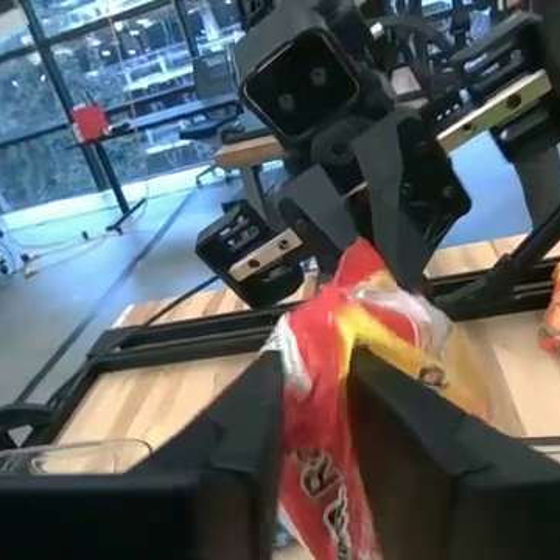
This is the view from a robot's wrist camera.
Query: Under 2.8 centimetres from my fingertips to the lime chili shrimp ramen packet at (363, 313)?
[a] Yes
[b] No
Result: a
